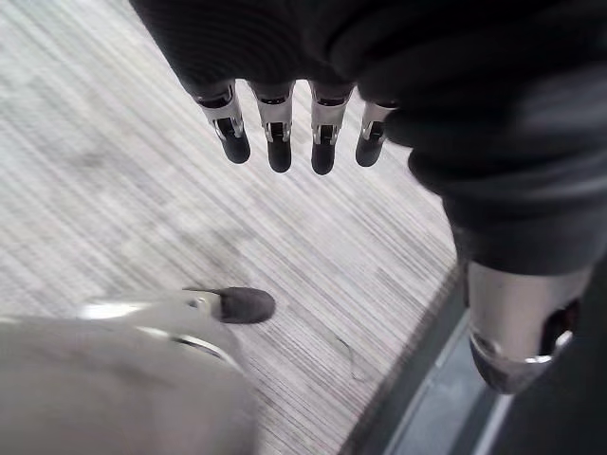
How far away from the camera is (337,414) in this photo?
0.56 meters

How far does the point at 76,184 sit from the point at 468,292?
0.65 m

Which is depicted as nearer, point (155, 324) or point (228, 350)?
point (155, 324)

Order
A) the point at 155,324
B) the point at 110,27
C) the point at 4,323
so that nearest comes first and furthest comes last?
the point at 4,323, the point at 155,324, the point at 110,27

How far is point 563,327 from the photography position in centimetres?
7.2

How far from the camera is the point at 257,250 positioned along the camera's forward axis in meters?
0.58

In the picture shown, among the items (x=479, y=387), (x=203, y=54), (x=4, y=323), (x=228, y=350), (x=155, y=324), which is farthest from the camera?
(x=479, y=387)

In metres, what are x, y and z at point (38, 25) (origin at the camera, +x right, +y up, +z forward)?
(-0.524, 0.402, 0.535)

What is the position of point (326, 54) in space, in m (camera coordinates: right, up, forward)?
(0.003, 0.041, 0.066)

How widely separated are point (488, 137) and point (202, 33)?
7.1cm

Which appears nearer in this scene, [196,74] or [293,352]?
[196,74]

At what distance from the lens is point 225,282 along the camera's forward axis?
558mm

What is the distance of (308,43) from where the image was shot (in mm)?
67

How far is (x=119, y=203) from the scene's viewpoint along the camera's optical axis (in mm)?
532

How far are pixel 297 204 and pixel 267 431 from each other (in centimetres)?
43.8

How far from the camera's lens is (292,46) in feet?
0.25

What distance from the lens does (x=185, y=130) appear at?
579 mm

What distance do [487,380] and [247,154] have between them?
0.16 m

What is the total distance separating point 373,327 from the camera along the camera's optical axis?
612 mm

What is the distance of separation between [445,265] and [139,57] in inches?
30.81

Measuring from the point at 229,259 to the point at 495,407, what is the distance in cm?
55.2

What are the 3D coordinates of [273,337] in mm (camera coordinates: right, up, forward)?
(-77, -199, 565)

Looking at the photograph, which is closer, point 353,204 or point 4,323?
point 4,323
